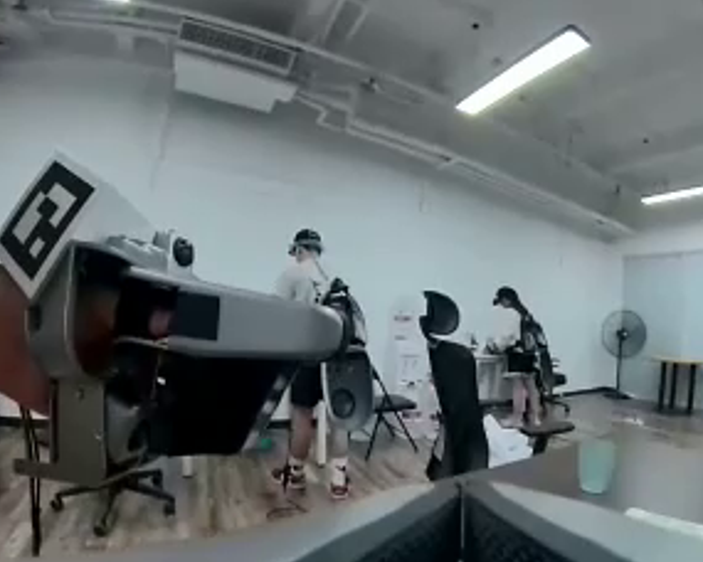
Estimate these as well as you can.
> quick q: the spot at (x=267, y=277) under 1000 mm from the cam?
no
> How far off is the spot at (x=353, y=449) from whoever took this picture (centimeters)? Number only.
291.6
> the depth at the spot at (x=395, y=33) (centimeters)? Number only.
318.7
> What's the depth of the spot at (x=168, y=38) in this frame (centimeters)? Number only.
276.1
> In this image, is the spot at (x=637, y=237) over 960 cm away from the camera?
no
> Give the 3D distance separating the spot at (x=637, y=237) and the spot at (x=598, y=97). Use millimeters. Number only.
2776
